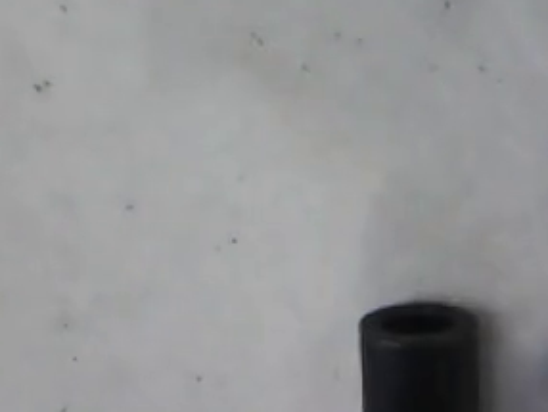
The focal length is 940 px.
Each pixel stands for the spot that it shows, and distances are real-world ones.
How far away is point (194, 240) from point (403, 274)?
0.04m

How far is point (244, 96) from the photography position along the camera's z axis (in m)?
0.15

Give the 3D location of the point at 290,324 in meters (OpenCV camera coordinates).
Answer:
(0.003, 0.019, 0.153)

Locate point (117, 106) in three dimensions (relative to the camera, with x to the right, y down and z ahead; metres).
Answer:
(-0.025, -0.016, 0.155)

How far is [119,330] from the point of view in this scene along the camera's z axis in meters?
0.17

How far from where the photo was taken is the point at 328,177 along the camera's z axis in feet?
0.47

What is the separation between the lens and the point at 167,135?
153 mm

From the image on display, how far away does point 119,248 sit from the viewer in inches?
6.38

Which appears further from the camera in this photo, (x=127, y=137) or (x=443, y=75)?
(x=127, y=137)

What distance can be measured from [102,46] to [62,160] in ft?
0.07

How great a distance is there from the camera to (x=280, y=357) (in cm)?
15.5

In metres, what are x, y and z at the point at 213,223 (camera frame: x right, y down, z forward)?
(-0.010, 0.003, 0.154)

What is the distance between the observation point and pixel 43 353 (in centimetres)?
17.4

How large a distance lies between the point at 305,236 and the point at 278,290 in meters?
0.01

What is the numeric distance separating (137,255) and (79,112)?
0.03 meters

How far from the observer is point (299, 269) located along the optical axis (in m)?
0.15

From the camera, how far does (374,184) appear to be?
0.14m

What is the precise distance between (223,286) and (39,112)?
0.137 feet

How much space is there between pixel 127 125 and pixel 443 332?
6.1 cm

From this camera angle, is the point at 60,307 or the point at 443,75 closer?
the point at 443,75
